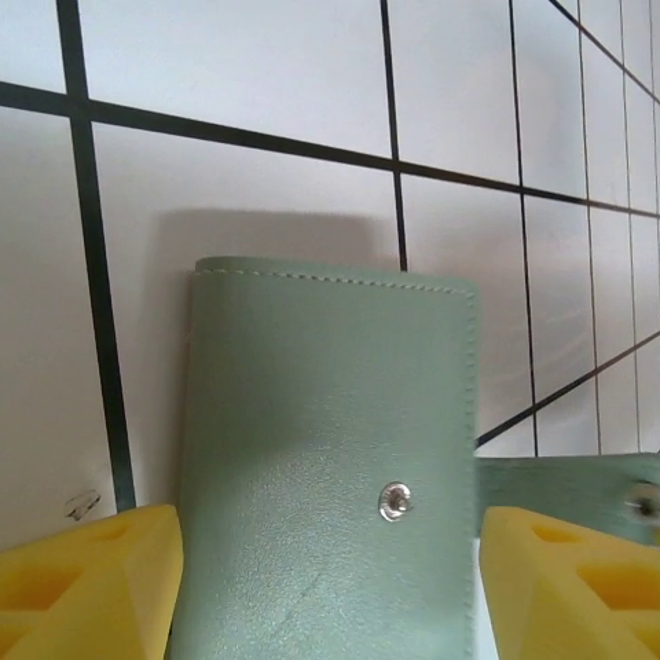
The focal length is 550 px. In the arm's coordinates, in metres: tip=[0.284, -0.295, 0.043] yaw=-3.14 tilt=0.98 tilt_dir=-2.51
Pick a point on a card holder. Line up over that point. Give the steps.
Card holder: at (326, 411)
Going straight down, the gripper lands at: (255, 511)
Gap right in the picture ≈ 0.015 m
Gap up in the picture ≈ 0.019 m
Picture right, in the arm's axes = (cos(yaw), sin(yaw)) = (cos(-3.14), sin(-3.14)) = (-1.000, -0.002)
Picture up, in the arm's axes = (-sin(yaw), cos(yaw)) = (0.002, -1.000)
Move = gap right × picture right + gap up × picture up = 0.015 × (-1.000, -0.002) + 0.019 × (0.002, -1.000) = (-0.015, -0.019) m
Target = tip + move = (0.284, -0.295) + (-0.015, -0.019) = (0.269, -0.314) m
Length of the move = √((-0.015)² + (-0.019)²) = 0.024 m
Lined up before moving (within 0.02 m)? 0.024 ≥ 0.02, so no
